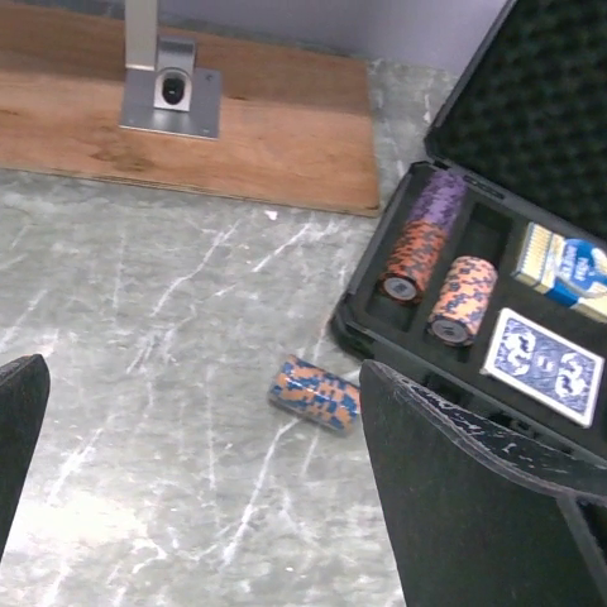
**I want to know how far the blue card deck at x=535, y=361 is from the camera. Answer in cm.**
43.7

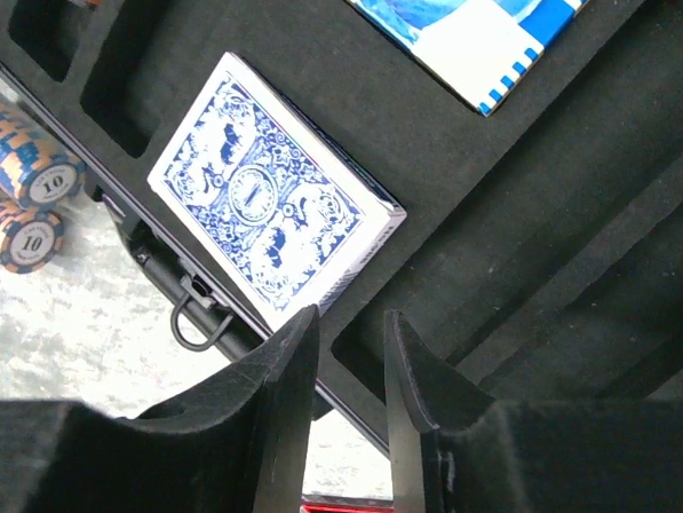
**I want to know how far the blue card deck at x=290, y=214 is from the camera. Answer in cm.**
18.9

